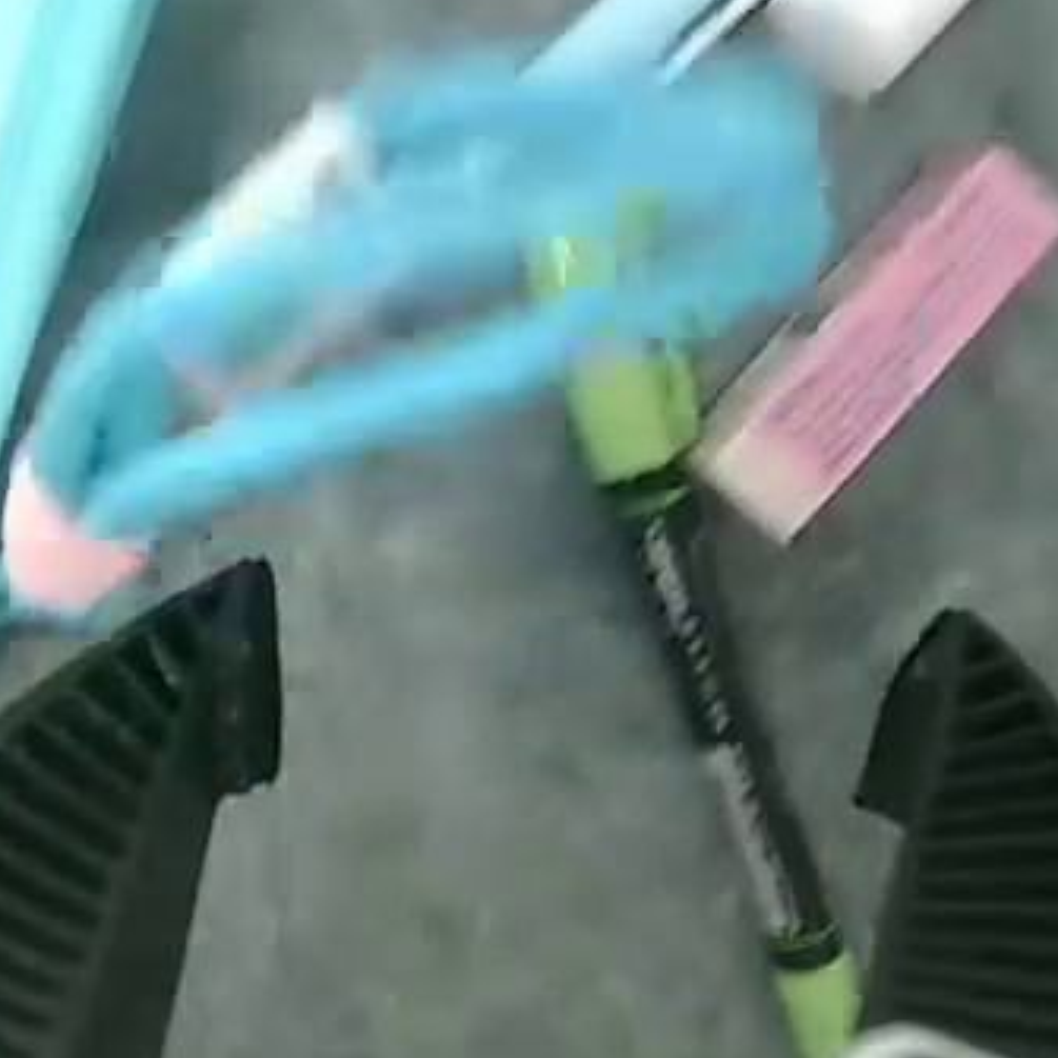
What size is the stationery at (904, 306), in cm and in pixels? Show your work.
Actual size: about 6.0 cm
Edge pixels: (726, 500), (1032, 168)
Apparent size = sqrt((1032 - 726)^2 + (500 - 168)^2) = 452 px
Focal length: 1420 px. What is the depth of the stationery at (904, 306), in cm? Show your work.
Distance = focal length * actual size / apparent size = 1420 * 6.0 / 452 = 18.8 cm
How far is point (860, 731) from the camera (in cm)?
20.0
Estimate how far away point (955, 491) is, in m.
0.20
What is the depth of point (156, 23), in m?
0.19
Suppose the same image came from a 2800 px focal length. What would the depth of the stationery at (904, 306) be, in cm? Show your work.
Distance = focal length * actual size / apparent size = 2800 * 6.0 / 452 = 37.2 cm
